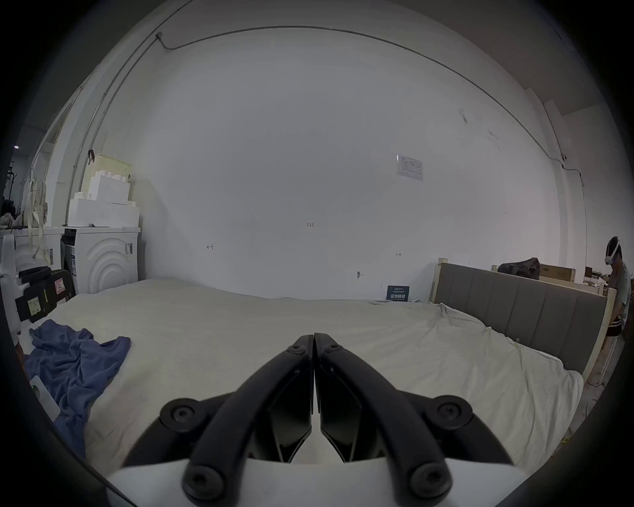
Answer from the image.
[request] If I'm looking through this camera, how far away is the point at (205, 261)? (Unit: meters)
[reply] 1.111 meters
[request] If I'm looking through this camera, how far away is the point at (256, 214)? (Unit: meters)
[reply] 1.116 meters
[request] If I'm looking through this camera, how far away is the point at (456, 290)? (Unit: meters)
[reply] 0.925 meters
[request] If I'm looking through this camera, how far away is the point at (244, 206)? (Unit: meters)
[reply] 1.106 meters
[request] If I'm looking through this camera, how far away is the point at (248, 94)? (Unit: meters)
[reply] 1.026 meters
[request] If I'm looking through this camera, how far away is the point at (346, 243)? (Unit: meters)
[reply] 1.173 meters
